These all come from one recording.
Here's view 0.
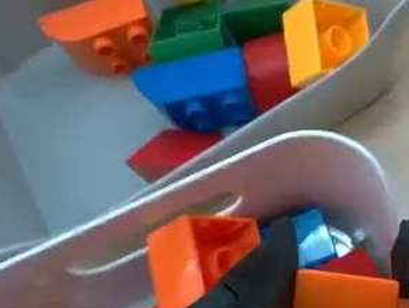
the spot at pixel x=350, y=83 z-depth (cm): 17
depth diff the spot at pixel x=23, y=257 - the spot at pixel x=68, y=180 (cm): -10
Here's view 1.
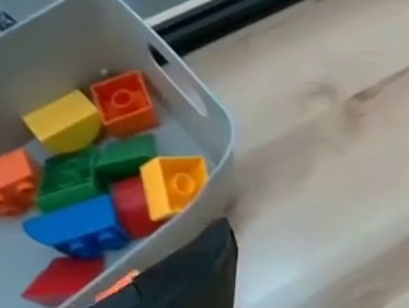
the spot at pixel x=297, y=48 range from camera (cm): 34
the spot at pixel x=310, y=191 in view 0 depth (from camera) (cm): 15
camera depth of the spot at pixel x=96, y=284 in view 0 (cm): 16
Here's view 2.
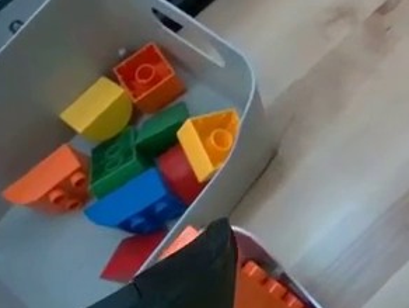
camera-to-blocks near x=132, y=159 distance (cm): 28
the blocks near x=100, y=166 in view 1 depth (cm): 29
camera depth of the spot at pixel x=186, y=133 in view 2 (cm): 26
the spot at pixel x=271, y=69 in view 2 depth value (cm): 31
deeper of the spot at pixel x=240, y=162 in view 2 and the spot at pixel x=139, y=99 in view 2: spot at pixel x=139, y=99 in view 2
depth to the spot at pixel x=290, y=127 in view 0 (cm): 17
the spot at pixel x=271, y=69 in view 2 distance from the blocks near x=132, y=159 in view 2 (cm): 11
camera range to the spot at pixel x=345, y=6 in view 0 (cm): 18
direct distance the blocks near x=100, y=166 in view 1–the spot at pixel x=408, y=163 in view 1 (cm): 20
